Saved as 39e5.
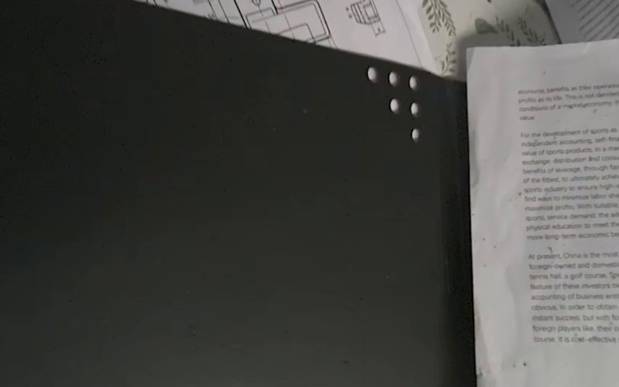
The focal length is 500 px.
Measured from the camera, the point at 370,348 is 257 millimetres away.
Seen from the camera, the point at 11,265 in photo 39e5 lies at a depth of 192 millimetres.
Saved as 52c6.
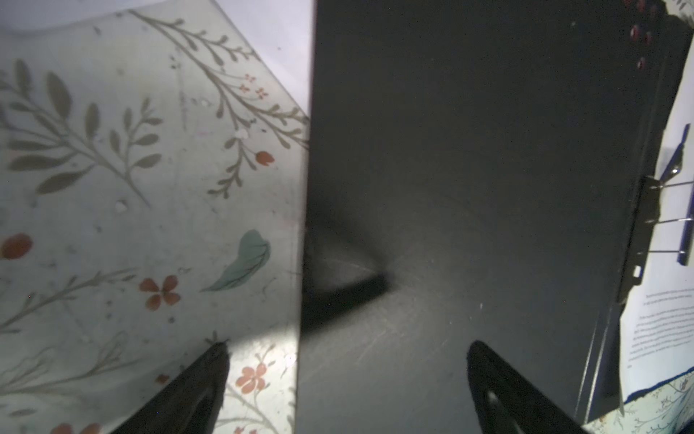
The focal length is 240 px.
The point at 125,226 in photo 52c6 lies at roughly 80 millimetres from the camera.
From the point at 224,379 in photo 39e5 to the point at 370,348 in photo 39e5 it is 80 millimetres.
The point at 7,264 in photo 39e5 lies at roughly 191 millimetres from the camera.
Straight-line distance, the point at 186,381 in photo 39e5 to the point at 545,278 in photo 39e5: 201 millimetres.
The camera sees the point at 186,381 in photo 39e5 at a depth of 212 millimetres.
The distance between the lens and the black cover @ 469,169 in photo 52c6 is 122 millimetres.
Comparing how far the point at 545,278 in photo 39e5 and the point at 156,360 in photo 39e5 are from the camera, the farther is the point at 545,278 in photo 39e5.
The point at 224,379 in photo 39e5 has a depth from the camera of 219 millimetres.
